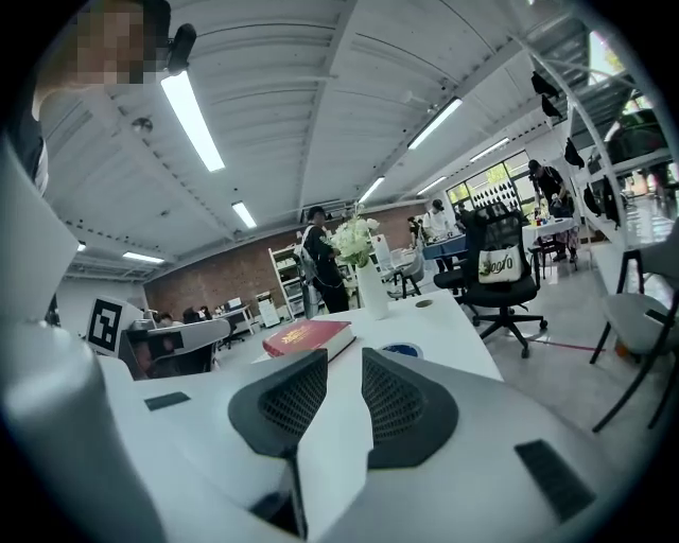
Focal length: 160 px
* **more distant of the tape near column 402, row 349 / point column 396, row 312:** point column 396, row 312
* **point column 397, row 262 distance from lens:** 4.3 m
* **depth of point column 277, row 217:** 4.2 m
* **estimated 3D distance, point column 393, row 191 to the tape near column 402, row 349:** 5.4 m
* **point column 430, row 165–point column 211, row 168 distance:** 4.9 m
